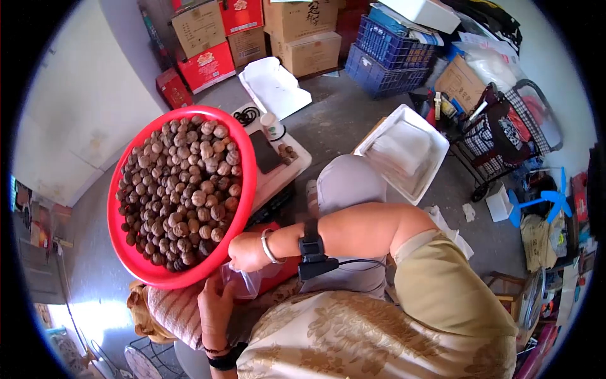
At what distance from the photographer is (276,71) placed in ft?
3.64

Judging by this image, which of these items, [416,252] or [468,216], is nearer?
[416,252]

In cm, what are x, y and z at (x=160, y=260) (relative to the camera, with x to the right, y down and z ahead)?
(-37.3, 17.2, 36.9)

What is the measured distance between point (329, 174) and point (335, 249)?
0.14 metres

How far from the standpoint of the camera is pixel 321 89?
112.0 centimetres

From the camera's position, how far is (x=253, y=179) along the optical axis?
0.42m

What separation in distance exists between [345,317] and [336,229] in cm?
13.1

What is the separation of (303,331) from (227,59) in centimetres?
139.5

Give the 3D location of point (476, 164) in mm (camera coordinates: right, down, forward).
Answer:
(973, -161, 798)

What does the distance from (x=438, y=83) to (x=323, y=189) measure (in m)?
1.46

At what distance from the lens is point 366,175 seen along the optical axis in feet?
1.10

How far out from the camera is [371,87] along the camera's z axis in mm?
1036

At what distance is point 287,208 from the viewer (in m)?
0.84

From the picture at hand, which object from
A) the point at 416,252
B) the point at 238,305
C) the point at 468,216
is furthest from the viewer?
the point at 468,216

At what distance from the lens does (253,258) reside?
294mm

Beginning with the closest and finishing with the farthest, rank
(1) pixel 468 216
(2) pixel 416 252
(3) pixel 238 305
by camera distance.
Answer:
(2) pixel 416 252 → (3) pixel 238 305 → (1) pixel 468 216

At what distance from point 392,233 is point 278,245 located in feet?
0.57

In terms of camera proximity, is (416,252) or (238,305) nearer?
(416,252)

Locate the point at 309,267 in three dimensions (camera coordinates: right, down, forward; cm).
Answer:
(0.4, 13.1, 32.2)

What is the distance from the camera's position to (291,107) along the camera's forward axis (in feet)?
3.33

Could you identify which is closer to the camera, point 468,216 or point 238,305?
point 238,305

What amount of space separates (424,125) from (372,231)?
565mm

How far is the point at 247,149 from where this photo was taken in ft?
1.44
